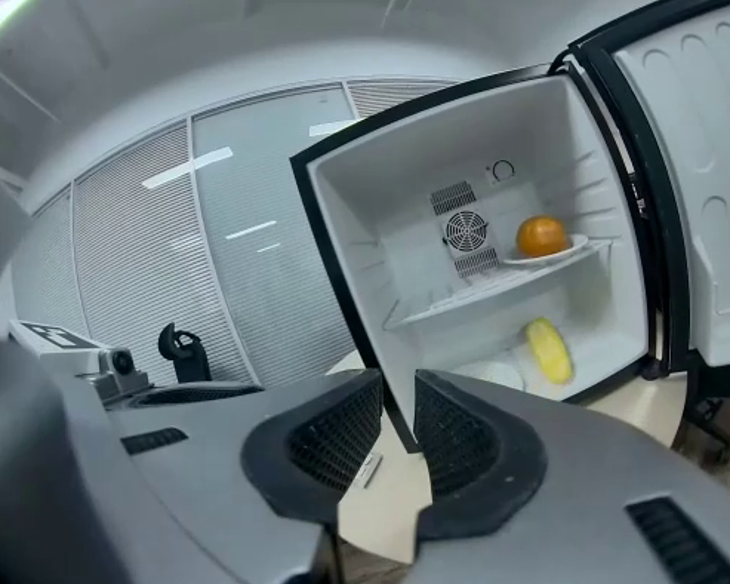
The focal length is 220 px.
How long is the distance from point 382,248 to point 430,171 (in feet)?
0.598

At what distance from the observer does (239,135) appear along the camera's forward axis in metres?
1.153

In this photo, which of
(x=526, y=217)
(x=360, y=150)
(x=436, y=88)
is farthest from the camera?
(x=436, y=88)

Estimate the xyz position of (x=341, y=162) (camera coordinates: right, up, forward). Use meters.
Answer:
(-0.034, 0.166, 0.262)

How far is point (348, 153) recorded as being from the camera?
248mm

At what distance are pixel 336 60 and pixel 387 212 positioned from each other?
1835 millimetres

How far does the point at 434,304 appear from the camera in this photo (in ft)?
1.049

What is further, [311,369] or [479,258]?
[311,369]

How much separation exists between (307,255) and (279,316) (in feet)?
1.218

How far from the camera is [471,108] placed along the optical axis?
0.657 ft

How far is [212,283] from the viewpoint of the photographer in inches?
45.54

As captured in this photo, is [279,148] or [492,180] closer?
[492,180]

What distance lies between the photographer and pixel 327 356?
1288mm

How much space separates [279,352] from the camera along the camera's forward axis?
123.6 centimetres

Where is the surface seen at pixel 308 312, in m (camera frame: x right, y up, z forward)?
(-0.316, -0.114, 1.264)

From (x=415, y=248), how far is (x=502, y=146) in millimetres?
275

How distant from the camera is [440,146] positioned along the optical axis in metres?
0.285

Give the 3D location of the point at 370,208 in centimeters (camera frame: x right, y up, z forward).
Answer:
(1.0, 17.0, 43.6)

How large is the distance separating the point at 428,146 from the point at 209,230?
1320 mm

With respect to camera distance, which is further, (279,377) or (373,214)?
(279,377)

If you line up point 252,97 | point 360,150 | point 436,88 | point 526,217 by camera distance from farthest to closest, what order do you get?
1. point 436,88
2. point 252,97
3. point 526,217
4. point 360,150

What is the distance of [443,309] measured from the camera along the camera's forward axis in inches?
11.31

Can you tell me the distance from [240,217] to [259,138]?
52.9 centimetres
